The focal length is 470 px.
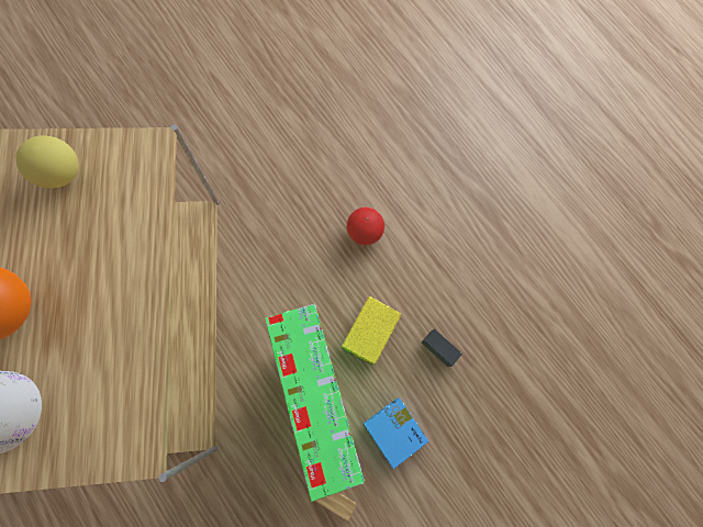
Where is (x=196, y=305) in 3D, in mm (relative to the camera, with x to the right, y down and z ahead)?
(-261, 71, 811)

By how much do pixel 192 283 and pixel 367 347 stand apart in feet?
1.038

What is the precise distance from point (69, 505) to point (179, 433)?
18.4cm

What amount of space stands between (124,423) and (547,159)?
0.853 metres

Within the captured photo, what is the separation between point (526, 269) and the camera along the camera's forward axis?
2.869 feet

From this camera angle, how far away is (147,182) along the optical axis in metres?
0.600

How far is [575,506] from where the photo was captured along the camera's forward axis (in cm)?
77.3

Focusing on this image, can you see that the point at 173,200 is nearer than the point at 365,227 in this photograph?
Yes

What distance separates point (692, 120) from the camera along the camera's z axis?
98.3 cm

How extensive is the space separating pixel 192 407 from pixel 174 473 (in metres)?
0.233

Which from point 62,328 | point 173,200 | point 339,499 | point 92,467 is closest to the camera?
point 92,467

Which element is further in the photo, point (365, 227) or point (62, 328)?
point (365, 227)

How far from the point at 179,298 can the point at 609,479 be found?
0.793m

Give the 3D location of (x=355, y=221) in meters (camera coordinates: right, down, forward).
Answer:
(0.008, -0.073, 0.817)

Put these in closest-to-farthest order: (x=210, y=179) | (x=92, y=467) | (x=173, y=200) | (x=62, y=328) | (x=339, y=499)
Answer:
(x=92, y=467) → (x=62, y=328) → (x=173, y=200) → (x=339, y=499) → (x=210, y=179)

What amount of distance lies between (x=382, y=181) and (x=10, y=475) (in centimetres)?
68.4

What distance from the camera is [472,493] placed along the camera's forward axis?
2.525 feet

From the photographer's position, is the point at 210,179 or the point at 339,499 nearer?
the point at 339,499

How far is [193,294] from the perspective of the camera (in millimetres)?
815

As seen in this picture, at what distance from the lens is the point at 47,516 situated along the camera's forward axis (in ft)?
2.396

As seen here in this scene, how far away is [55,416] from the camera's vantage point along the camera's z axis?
52.6 cm

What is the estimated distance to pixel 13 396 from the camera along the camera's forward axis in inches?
18.89

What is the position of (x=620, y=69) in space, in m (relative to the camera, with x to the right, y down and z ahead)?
(0.587, -0.424, 1.005)
